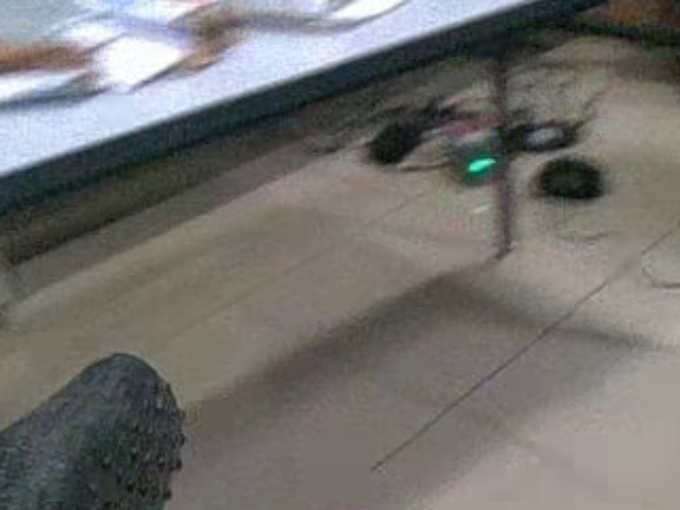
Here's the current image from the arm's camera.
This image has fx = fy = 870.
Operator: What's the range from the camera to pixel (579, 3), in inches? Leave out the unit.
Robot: 26.4
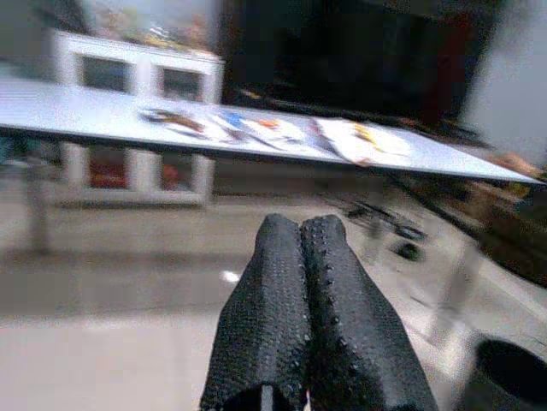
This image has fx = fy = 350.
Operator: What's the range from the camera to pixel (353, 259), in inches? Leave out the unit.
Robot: 3.1
